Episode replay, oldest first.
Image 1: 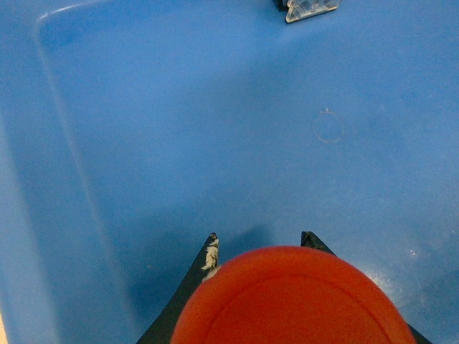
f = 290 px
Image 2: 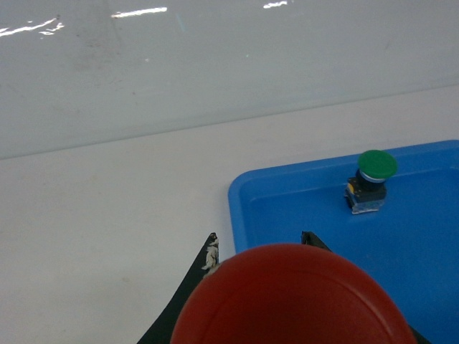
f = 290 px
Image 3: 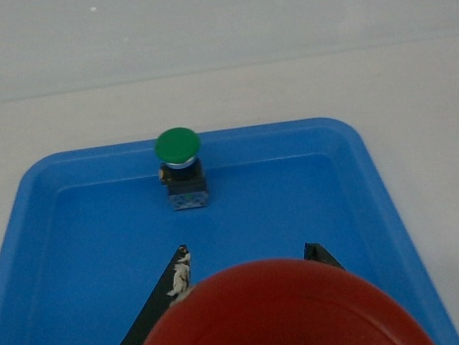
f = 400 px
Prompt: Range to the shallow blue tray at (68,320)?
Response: 0.314 m

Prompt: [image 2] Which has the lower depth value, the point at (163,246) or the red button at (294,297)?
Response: The red button at (294,297)

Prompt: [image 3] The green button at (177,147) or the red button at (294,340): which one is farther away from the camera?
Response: The green button

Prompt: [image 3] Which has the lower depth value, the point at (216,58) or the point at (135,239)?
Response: The point at (135,239)

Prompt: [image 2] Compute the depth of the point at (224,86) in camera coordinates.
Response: 0.479 m

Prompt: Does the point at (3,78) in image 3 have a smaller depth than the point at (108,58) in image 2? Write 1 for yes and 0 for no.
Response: 0

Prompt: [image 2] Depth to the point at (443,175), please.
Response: 0.376 m

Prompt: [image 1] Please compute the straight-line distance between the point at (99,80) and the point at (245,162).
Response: 0.076 m

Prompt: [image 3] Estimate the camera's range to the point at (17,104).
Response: 0.511 m

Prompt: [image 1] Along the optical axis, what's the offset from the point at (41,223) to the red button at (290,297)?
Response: -0.034 m

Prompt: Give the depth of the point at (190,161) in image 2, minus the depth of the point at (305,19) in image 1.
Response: 0.289 m

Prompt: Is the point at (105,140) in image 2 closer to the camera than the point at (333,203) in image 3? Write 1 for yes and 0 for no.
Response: 0

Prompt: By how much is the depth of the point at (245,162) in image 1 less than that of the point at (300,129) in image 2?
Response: 0.337 m

